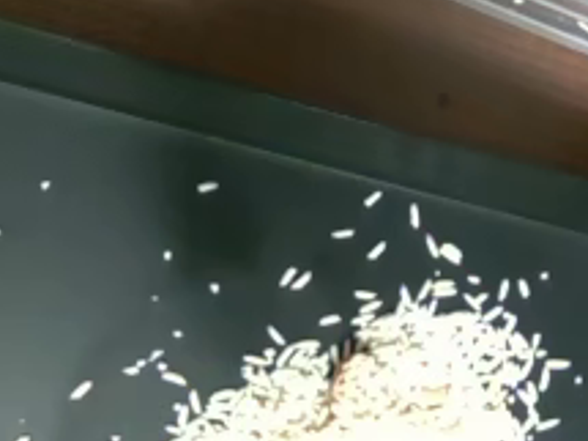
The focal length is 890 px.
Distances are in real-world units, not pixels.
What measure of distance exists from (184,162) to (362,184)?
0.048m

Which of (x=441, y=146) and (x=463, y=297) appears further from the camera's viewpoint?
(x=463, y=297)

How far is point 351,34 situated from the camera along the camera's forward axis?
0.801 feet

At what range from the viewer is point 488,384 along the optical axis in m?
0.247

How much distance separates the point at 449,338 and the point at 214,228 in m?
0.071

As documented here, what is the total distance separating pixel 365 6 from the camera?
9.62 inches

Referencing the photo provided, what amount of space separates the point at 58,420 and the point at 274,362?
5.7cm

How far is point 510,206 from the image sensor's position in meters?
0.245

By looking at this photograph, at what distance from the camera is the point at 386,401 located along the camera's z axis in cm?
24.1

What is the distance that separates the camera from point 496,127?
0.251 meters

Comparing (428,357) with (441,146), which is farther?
(428,357)

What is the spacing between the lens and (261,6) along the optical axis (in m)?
0.241

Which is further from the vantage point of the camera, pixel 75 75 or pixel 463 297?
pixel 463 297

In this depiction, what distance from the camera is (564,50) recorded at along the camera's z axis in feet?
0.829

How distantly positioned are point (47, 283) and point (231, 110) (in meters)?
0.064

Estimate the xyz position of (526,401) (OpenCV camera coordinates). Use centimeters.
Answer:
(6.6, 5.1, 25.0)

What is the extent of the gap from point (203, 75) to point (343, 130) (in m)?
0.037

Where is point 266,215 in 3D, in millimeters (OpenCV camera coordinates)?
(-7, -2, 239)

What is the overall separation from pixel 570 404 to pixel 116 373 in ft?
0.416

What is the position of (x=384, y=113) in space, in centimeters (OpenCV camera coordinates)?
(2.5, -3.0, 24.6)

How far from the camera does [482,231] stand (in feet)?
0.811
